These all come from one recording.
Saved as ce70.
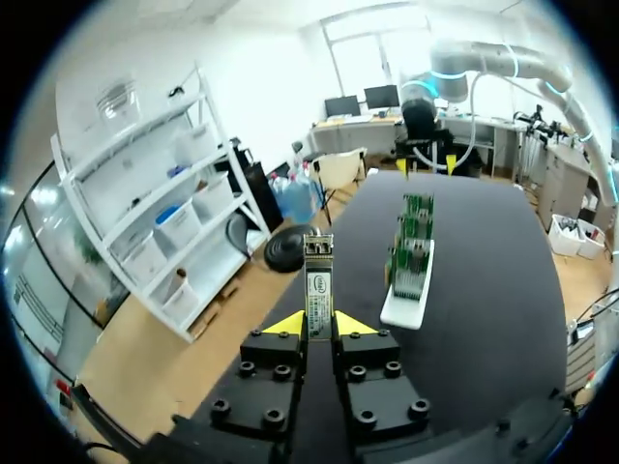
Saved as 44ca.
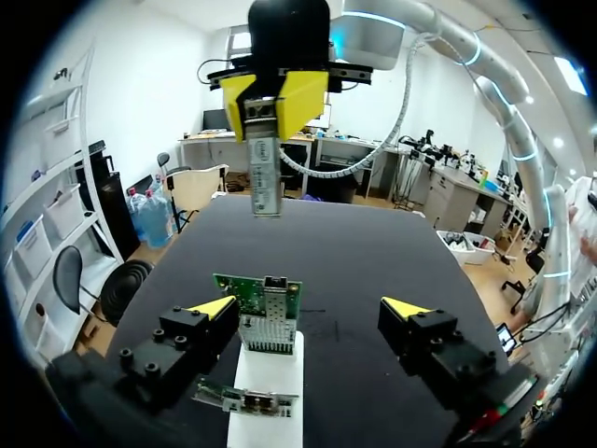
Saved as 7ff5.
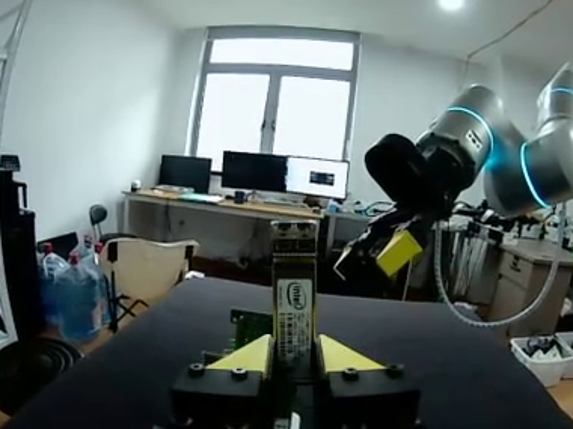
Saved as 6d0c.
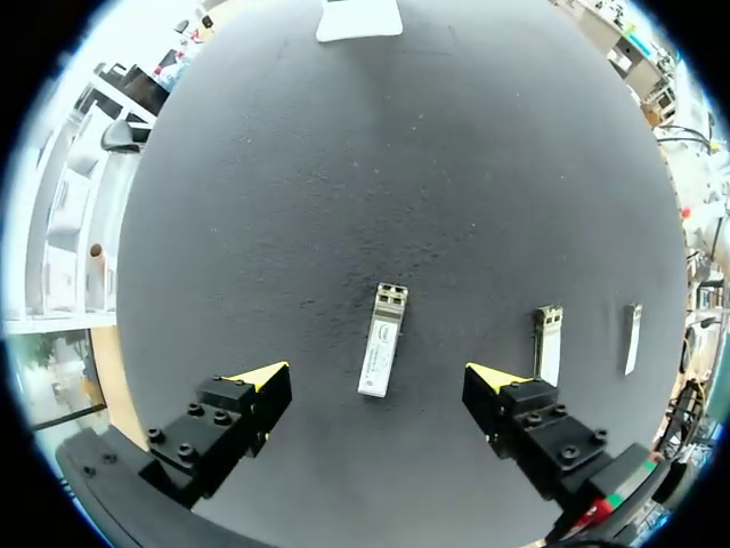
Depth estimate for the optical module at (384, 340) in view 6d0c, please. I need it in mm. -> 112 millimeters
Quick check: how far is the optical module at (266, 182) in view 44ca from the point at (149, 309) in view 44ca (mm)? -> 312 millimeters
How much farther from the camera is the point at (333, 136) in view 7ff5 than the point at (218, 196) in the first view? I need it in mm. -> 1803 millimeters
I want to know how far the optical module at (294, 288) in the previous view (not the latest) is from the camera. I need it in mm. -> 114 millimeters
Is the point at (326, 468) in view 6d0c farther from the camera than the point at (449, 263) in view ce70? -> no
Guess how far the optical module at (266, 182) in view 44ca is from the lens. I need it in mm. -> 88 millimeters
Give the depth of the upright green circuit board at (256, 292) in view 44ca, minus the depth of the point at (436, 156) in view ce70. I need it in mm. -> -1844 millimeters
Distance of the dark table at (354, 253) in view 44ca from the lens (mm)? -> 401 millimeters
